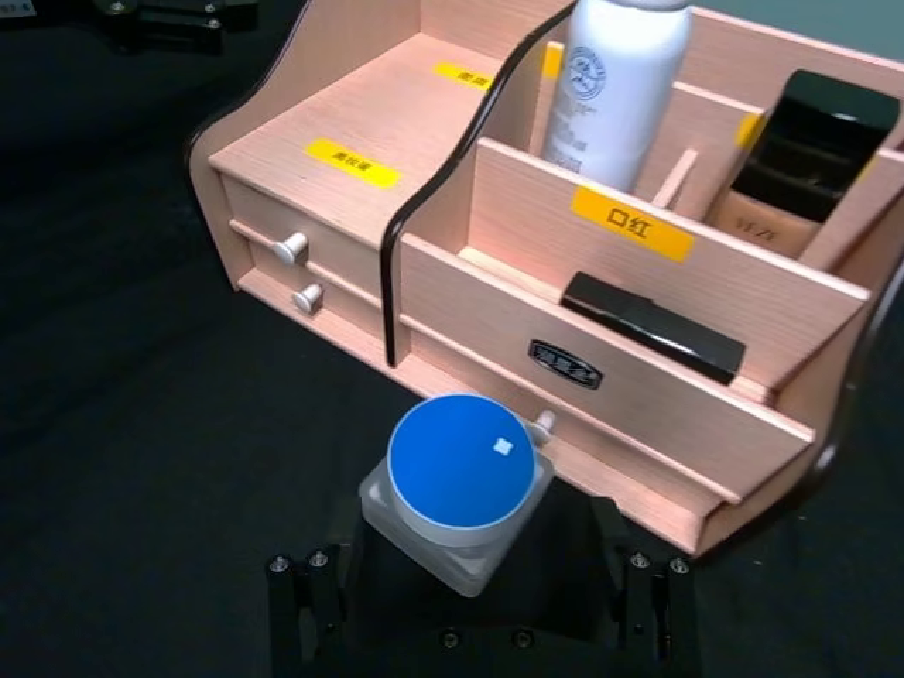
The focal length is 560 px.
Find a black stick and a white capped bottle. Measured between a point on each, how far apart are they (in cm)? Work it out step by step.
Black stick: pixel (650, 326), depth ≈ 23.0 cm
White capped bottle: pixel (615, 84), depth ≈ 19.9 cm
Offset in the image plane ≈ 9.0 cm
Depth offset = 23.0 − 19.9 = 3.1 cm
Total distance = √(offset in the image plane² + depth offset²) = √(9.0² + 3.1²) = 9.5 cm
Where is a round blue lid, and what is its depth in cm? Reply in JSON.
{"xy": [458, 475], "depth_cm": 19.6}
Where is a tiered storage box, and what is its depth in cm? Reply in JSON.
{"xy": [396, 113], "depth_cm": 28.7}
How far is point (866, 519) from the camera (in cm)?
24.6
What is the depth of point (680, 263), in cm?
22.0
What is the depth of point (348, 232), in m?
0.233
